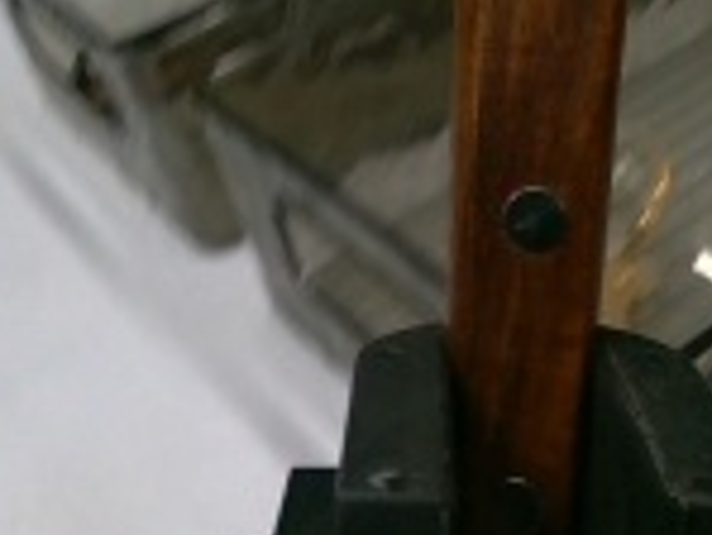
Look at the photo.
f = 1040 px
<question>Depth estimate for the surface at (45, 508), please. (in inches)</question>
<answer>10.8 in</answer>
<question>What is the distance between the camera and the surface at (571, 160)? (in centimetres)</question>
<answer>8.2 cm</answer>
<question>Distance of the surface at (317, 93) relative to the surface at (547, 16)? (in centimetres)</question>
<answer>23.9 cm</answer>
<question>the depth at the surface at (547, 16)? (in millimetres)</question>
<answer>81 mm</answer>
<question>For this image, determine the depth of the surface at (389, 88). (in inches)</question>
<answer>13.0 in</answer>
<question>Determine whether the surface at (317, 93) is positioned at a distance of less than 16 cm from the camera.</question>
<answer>No</answer>
